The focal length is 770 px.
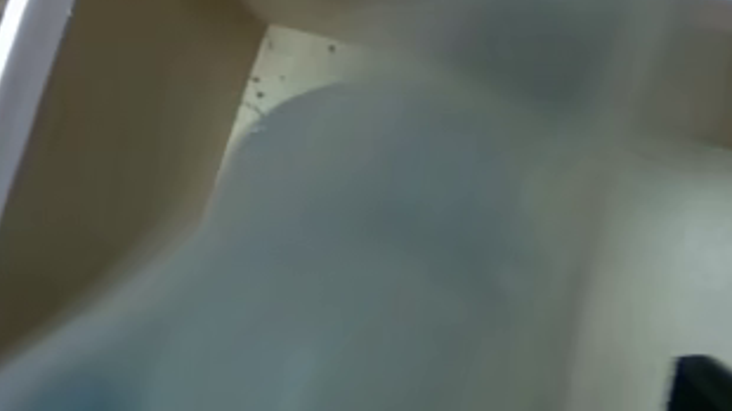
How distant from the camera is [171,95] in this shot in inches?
6.22

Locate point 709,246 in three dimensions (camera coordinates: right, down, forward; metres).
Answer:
(0.085, 0.010, 0.189)

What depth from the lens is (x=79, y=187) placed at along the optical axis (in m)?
0.131

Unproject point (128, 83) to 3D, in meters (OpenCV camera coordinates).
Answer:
(-0.043, -0.022, 0.137)

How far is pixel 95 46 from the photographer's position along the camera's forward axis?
0.122 meters

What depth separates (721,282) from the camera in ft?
0.620

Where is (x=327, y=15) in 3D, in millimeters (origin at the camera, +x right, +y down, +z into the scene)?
(-9, -45, 179)

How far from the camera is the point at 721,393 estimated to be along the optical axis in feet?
0.277

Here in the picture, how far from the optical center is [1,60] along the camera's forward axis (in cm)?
10.5

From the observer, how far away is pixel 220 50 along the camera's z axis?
17.8 centimetres

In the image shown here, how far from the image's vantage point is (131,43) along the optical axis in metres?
0.133

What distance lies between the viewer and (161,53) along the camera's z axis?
14.7cm
